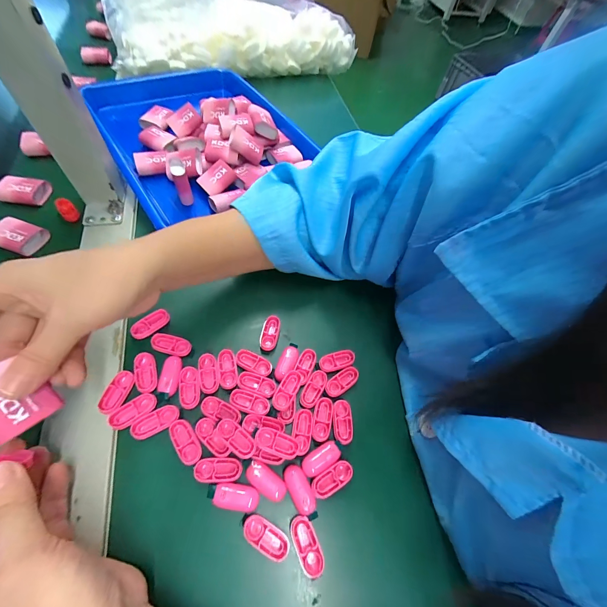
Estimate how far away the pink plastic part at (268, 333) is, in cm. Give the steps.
Edge pixels: (274, 315), (265, 352)
True span ≈ 3.6 cm
Span in the image = √((274 - 265)² + (352 - 315)²) = 38 px
Focal length ≈ 280 px
Depth = focal length · true span / span in the image = 280 · 3.6 / 38 = 26.5 cm
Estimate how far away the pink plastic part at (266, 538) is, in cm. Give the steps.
Edge pixels: (244, 520), (288, 554)
True span ≈ 3.8 cm
Span in the image = √((288 - 244)² + (554 - 520)²) = 56 px
Depth = focal length · true span / span in the image = 280 · 3.8 / 56 = 19.0 cm
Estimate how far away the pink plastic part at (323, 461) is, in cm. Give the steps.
Edge pixels: (303, 471), (338, 447)
True span ≈ 3.4 cm
Span in the image = √((338 - 303)² + (471 - 447)²) = 42 px
Depth = focal length · true span / span in the image = 280 · 3.4 / 42 = 22.7 cm
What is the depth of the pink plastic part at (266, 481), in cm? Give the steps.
Edge pixels: (249, 465), (283, 498)
True span ≈ 3.6 cm
Span in the image = √((283 - 249)² + (498 - 465)²) = 47 px
Depth = focal length · true span / span in the image = 280 · 3.6 / 47 = 21.4 cm
